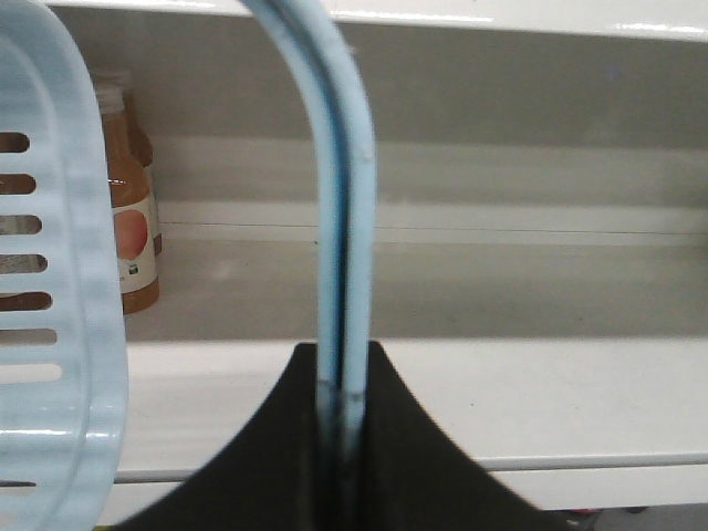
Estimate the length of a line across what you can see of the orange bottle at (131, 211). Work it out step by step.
Actual span ~ 20.9 cm
Edges: (116, 87), (143, 307)
Span in pixels = sqrt((143 - 116)**2 + (307 - 87)**2) = 222 px
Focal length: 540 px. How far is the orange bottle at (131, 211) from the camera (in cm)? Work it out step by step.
Distance = focal length * actual span / span in pixels = 540 * 20.9 / 222 = 50.8 cm
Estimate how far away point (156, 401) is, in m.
0.411
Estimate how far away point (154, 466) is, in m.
0.358
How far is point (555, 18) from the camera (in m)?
0.221
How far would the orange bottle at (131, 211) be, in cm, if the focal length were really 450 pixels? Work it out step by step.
Distance = focal length * actual span / span in pixels = 450 * 20.9 / 222 = 42.4 cm
